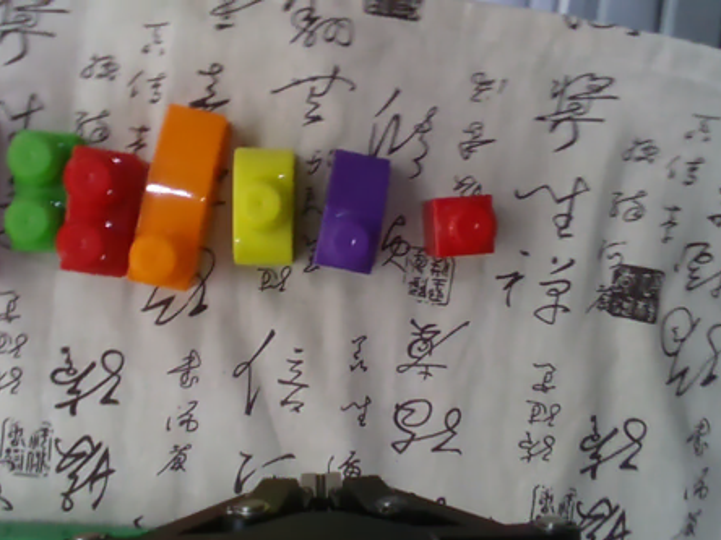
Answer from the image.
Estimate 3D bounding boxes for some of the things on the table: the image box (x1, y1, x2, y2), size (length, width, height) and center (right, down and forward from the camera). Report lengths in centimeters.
1. red toy block: [55, 146, 148, 277]; [5.9, 3.3, 5.5]; [-12.9, -2.9, 37.2] cm
2. yellow toy block: [232, 148, 294, 266]; [6.0, 2.9, 5.5]; [-5.0, -3.2, 37.9] cm
3. red toy block: [422, 195, 497, 258]; [3.1, 3.0, 5.0]; [5.0, -2.3, 39.0] cm
4. green toy block: [5, 130, 84, 251]; [6.1, 3.2, 3.7]; [-16.3, -4.0, 37.8] cm
5. orange toy block: [128, 104, 231, 290]; [9.0, 3.4, 5.5]; [-9.2, -3.8, 37.5] cm
6. purple toy block: [313, 149, 390, 274]; [6.0, 3.1, 5.5]; [-0.4, -3.1, 38.3] cm

